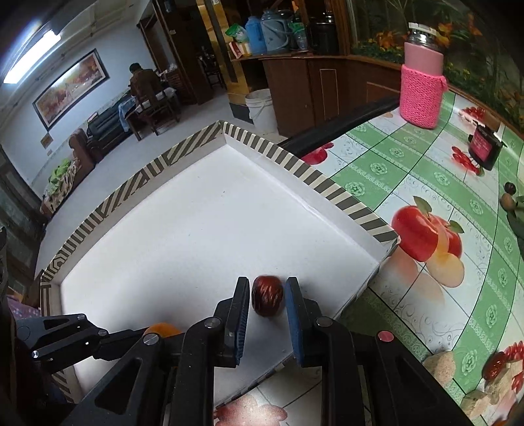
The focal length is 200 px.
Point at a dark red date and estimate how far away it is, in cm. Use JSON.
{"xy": [267, 297], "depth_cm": 12.2}
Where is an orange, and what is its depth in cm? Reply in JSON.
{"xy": [162, 328], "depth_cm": 11.6}
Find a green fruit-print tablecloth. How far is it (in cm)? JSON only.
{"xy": [409, 170], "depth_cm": 18.2}
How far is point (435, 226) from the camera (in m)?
0.14
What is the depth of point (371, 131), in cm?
23.2
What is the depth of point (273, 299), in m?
0.12
